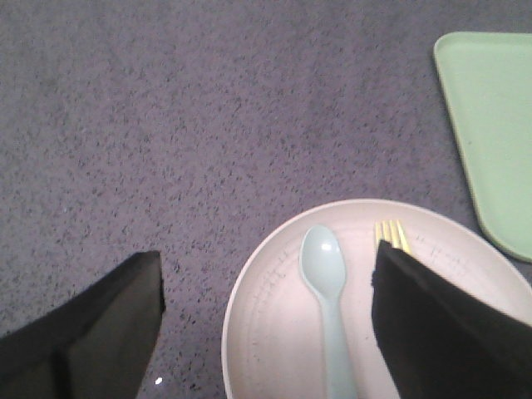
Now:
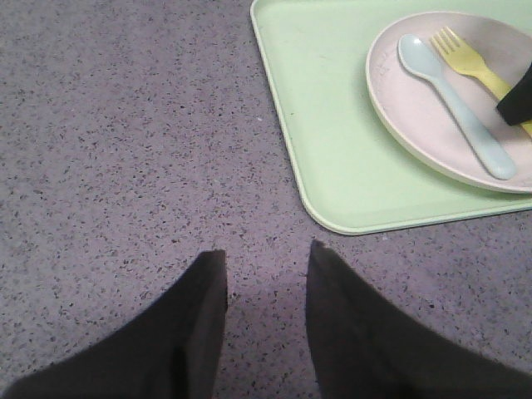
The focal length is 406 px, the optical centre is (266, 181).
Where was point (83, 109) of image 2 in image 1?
[285, 118]
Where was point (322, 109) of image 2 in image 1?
[500, 142]
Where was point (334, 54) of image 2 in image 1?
[514, 93]
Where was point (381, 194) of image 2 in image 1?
out of view
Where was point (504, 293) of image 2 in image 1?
out of view
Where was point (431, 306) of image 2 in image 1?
out of view
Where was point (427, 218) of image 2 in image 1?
out of view
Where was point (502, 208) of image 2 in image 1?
out of view
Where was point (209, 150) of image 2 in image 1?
[389, 164]
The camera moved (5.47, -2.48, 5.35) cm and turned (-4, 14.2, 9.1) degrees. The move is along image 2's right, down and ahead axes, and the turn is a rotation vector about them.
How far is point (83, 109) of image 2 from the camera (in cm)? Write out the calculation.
Match in image 1: (285, 118)
Lens distortion: small
Without the rotation = (285, 118) rotated by (4, -14.2, -9.1) degrees = (170, 93)
Shift in x = 170 - 83 = 87 px
Pixels from centre = 170 - 266 = -96 px
Depth = (focal length * move right - pixels from centre * move ahead) / shift = (406 * 5.47 - (-96) * 5.35) / 87 = (2220.82 - (-513.6)) / 87 = 2734.42 / 87 = 31.4 cm
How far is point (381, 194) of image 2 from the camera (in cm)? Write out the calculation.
Match in image 1: out of view, so can't triangulate
Estimated depth: about 30.3 cm
